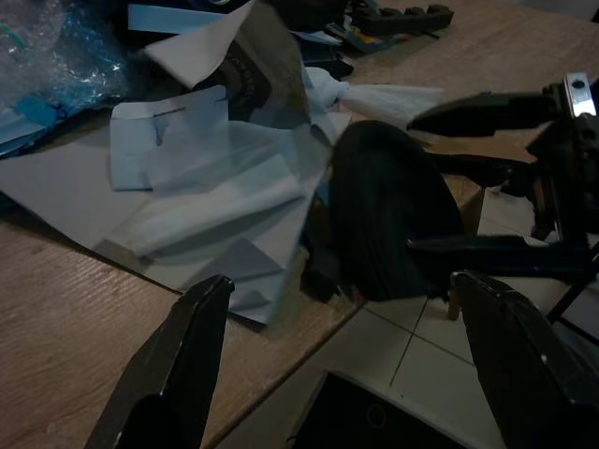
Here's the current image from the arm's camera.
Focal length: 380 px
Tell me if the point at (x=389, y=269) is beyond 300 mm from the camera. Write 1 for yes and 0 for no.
0
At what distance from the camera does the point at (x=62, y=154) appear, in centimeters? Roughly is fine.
Depth: 26 cm.
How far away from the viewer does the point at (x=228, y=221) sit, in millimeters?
The depth is 228 mm.
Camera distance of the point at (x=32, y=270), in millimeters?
That's 202 mm.
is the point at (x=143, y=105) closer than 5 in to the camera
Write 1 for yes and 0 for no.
0
